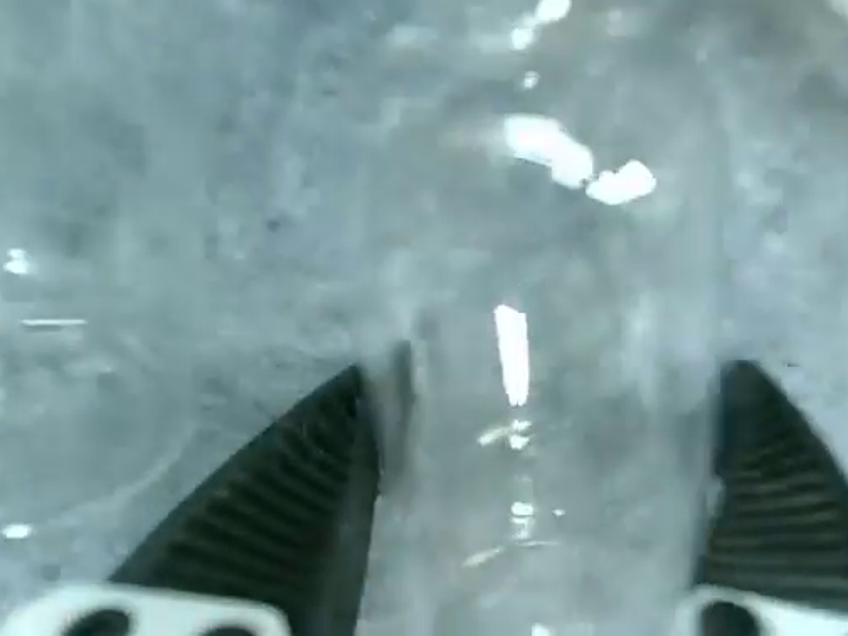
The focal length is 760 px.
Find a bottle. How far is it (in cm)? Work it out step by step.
Pixel: (552, 172)
Edge pixels: (399, 232), (717, 232)
Apparent size = 717 - 399 = 318 px
Actual size ~ 4.3 cm
Distance = focal length * actual size / apparent size = 760 * 4.3 / 318 = 10.3 cm
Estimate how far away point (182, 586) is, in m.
0.075
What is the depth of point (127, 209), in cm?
10.2
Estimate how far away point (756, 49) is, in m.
0.091
